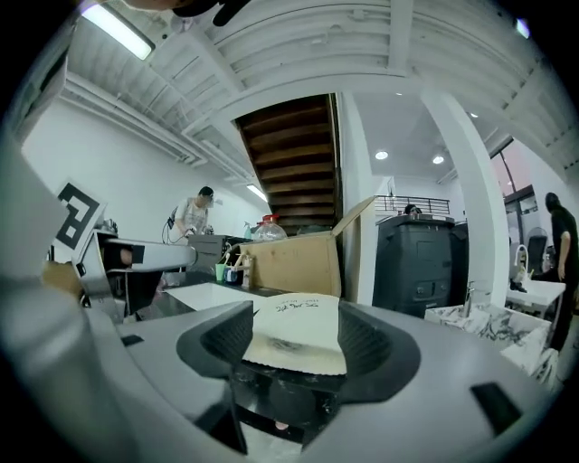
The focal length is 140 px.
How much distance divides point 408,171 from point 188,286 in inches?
258.09

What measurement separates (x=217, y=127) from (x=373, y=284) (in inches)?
95.44

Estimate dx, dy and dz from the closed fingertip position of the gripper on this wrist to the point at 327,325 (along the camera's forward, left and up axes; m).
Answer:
(0.120, -0.072, -0.121)

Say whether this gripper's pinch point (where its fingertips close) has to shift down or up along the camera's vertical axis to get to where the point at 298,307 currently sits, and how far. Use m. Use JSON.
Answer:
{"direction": "down", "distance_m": 0.121}

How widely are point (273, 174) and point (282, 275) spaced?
1.860m

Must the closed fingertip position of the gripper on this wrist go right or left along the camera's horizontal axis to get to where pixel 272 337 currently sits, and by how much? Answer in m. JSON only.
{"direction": "left", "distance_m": 0.027}

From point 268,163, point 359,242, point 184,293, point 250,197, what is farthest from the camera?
point 250,197

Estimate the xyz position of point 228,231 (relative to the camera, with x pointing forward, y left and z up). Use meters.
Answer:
(3.142, 1.572, 0.080)

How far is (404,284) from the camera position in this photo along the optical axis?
0.692 meters

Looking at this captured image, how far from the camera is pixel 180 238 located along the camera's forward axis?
1.355m

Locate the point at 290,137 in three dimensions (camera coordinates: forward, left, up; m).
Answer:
(1.594, 0.025, 1.290)

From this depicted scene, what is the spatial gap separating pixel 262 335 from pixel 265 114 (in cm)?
218.7

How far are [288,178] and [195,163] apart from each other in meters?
1.706

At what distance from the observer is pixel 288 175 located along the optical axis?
6.705 ft

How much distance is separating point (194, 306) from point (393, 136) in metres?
4.896

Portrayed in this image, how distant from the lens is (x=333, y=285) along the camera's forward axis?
59.6cm

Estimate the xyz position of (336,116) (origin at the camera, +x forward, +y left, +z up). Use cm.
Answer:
(146.5, -59.1, 161.6)

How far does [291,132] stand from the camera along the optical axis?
1.560 metres

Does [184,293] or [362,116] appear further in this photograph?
[362,116]

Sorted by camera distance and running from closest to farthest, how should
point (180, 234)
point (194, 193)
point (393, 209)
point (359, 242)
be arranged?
point (359, 242) < point (180, 234) < point (194, 193) < point (393, 209)

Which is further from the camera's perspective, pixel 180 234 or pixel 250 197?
pixel 250 197

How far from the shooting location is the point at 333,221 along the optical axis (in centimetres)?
255.9

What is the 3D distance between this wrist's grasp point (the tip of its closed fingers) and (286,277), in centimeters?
58.4

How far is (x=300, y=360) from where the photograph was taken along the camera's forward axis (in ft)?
0.587

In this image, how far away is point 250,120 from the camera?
1.513 meters

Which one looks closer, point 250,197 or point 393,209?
point 250,197

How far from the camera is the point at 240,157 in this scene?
226.6 cm
